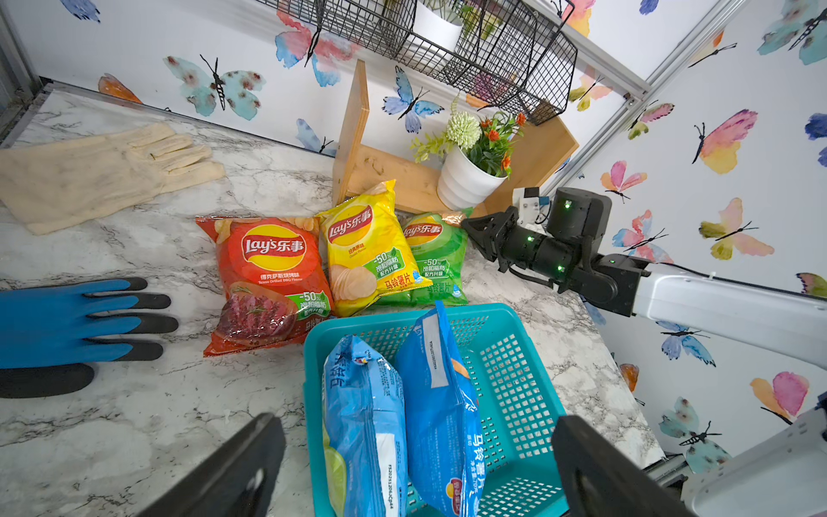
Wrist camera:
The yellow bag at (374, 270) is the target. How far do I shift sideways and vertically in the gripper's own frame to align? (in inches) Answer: Left 2.4 inches, then down 4.4 inches.
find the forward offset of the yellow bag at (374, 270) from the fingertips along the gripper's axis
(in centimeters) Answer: 31.4 centimeters.
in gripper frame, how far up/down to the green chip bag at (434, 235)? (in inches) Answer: Down 3.9 inches.
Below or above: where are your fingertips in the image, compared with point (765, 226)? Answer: Below.
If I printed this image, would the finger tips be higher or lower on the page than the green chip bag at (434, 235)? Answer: Lower.
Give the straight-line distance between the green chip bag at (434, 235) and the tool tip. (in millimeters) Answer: 416 millimeters.
